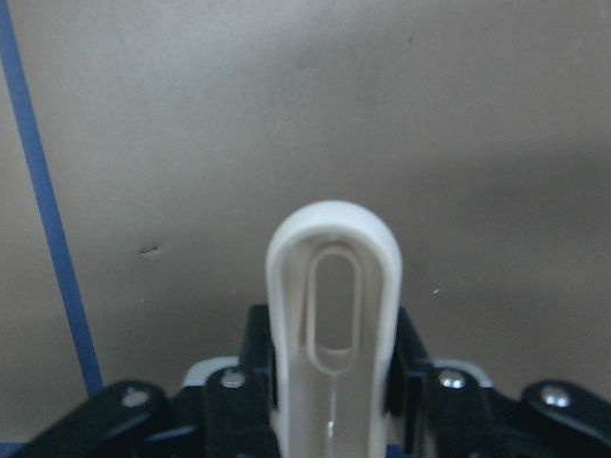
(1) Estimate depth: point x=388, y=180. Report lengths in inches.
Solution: About 8.5in
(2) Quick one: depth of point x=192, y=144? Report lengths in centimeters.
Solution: About 22.4cm
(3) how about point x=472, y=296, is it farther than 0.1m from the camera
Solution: Yes
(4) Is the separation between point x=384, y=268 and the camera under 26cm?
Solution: Yes
